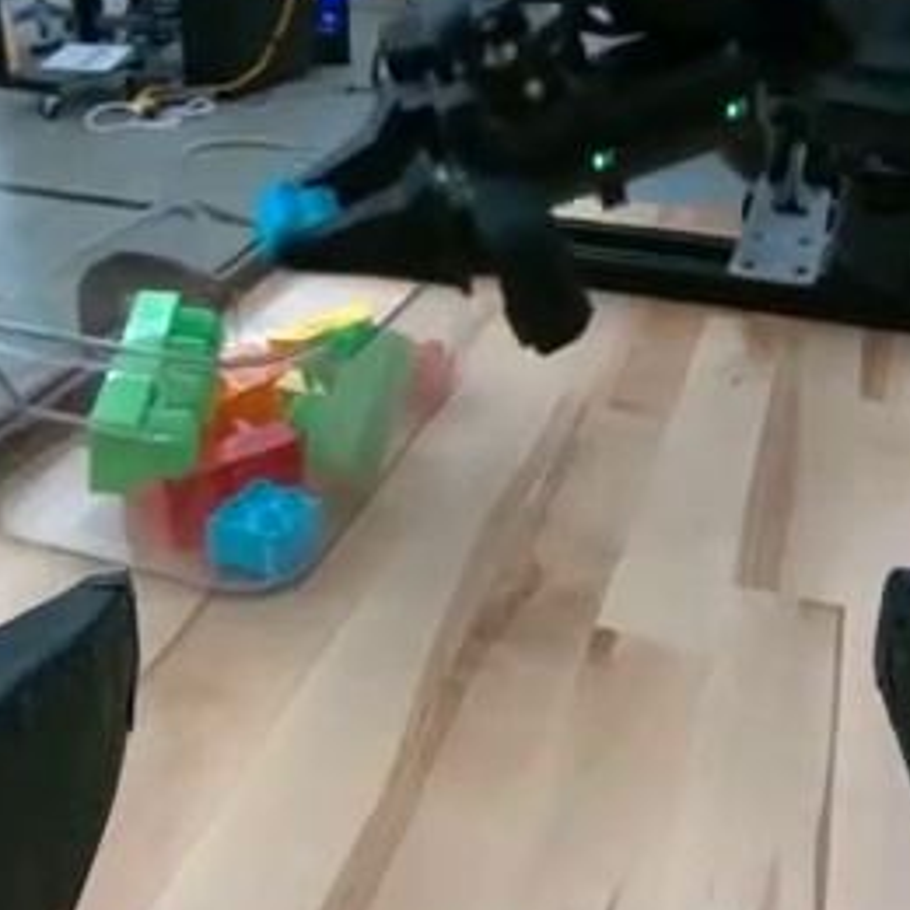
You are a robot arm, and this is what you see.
- sensor-to-blue brick at (x=260, y=533) distance: 43cm
- the blue brick at (x=260, y=533) real width: 4cm
